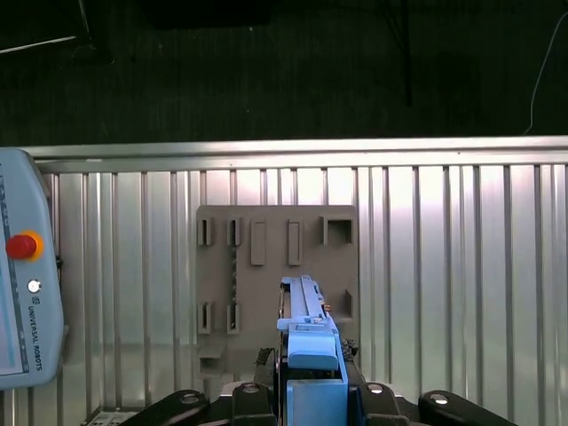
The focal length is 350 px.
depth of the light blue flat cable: Can't see any light blue flat cable.
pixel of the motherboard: Not in this picture.
